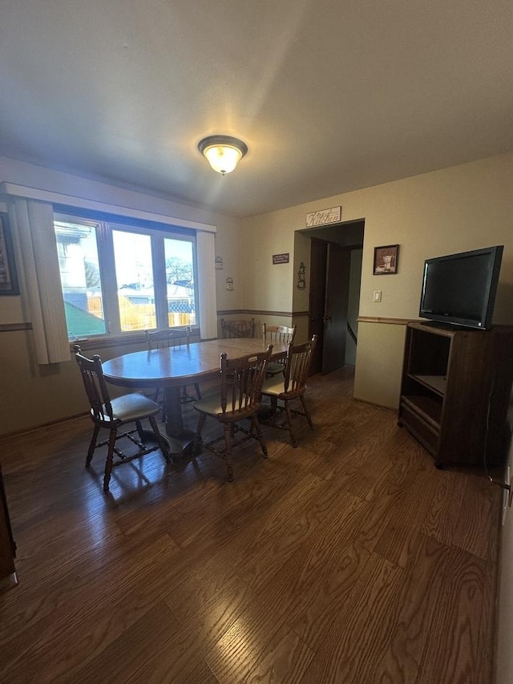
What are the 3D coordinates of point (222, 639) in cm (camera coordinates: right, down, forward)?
(-12, 109, 100)

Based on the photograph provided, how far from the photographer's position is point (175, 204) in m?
3.38

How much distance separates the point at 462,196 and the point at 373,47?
5.45ft

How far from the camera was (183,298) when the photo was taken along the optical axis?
3705 mm

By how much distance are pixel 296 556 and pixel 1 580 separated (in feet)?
4.25

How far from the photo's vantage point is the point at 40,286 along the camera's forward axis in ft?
7.97

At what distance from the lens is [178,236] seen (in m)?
3.54

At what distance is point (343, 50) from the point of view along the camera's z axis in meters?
1.26

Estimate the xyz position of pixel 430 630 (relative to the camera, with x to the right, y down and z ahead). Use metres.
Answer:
(0.65, 1.08, 1.03)

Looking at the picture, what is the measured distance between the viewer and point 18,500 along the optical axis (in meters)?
1.67

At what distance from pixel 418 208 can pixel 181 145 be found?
218 cm

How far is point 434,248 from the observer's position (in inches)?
99.7

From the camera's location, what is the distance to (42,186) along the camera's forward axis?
2402 mm

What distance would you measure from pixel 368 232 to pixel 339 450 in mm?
2249

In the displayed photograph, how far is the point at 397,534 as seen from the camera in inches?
56.4

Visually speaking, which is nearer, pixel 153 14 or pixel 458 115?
pixel 153 14

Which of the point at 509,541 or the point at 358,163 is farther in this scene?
the point at 358,163

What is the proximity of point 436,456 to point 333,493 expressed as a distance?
2.81 feet

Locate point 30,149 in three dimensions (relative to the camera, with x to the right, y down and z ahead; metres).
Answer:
(-1.77, -1.51, 2.15)

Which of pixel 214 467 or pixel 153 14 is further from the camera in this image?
pixel 214 467

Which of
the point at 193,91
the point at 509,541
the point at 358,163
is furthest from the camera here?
the point at 358,163

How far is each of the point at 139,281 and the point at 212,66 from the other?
2.32 m

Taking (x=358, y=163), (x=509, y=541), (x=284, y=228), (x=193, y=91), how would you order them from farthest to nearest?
(x=284, y=228) > (x=358, y=163) > (x=193, y=91) > (x=509, y=541)
